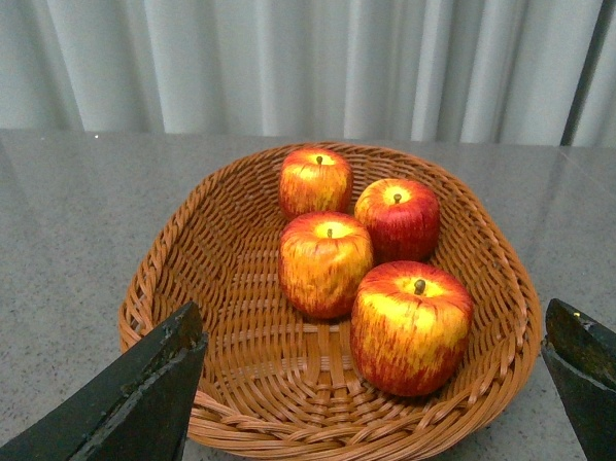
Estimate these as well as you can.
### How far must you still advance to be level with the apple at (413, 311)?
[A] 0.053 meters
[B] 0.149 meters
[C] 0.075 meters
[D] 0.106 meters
[C] 0.075 meters

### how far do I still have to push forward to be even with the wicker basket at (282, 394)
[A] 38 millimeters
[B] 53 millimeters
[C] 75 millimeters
[C] 75 millimeters

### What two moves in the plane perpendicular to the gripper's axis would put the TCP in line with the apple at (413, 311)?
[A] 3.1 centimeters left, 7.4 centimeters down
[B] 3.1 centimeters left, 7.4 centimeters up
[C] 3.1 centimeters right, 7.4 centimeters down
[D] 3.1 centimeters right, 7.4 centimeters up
[C] 3.1 centimeters right, 7.4 centimeters down

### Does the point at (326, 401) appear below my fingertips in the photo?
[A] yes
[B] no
[A] yes

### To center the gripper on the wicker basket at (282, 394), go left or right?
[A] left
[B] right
[A] left

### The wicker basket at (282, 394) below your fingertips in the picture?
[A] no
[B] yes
[B] yes

